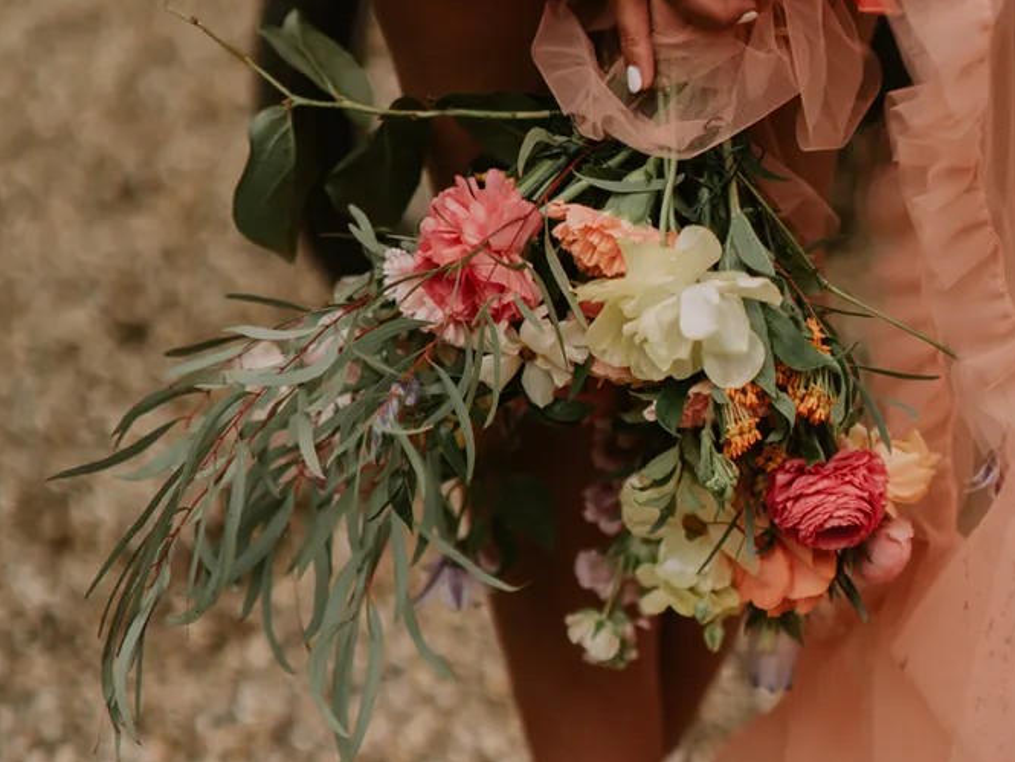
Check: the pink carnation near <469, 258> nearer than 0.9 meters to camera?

No

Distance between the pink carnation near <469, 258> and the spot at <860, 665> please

0.32 meters

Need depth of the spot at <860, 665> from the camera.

1.38 meters

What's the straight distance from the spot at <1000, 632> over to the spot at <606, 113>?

0.29 meters

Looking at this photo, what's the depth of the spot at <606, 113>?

1.21 meters

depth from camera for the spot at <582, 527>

1.39 meters

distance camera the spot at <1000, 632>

1.27 meters

